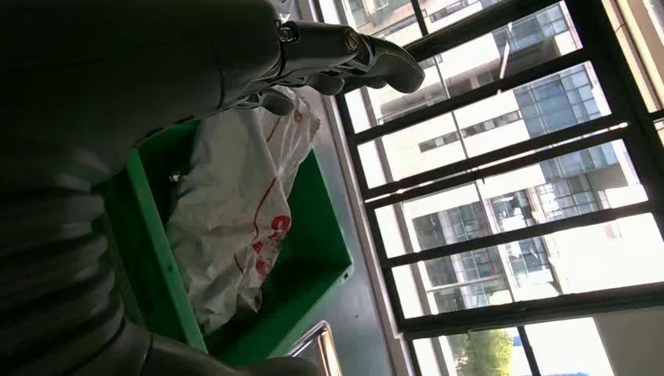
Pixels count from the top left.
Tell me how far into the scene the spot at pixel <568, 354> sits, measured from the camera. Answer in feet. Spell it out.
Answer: eight feet
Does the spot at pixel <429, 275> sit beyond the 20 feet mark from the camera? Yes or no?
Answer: no
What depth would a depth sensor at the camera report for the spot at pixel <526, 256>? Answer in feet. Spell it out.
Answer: eight feet
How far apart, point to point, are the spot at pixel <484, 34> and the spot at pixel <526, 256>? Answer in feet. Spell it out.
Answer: six feet
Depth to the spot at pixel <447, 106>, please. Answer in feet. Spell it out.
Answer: nine feet
